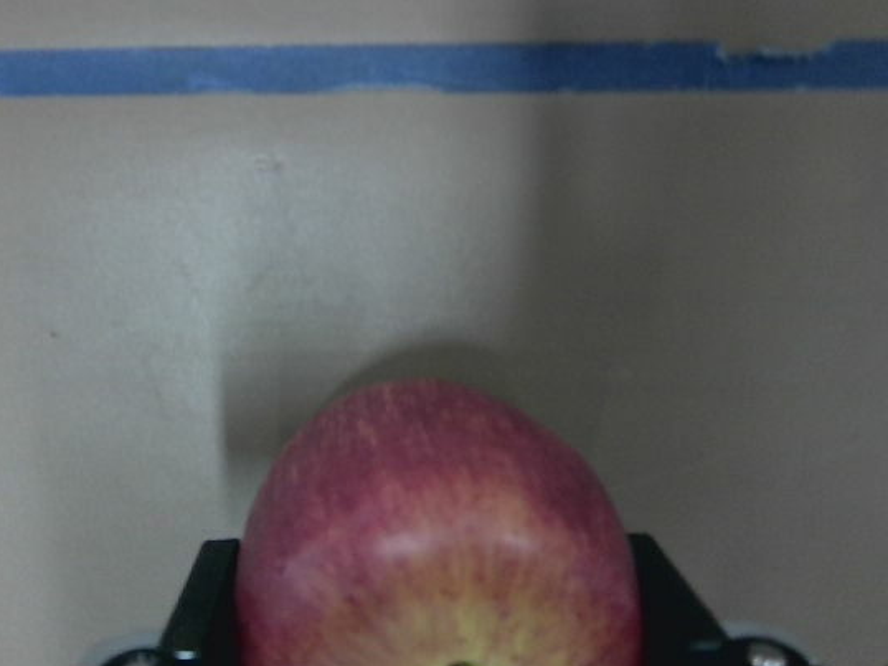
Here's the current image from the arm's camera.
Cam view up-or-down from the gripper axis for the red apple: up
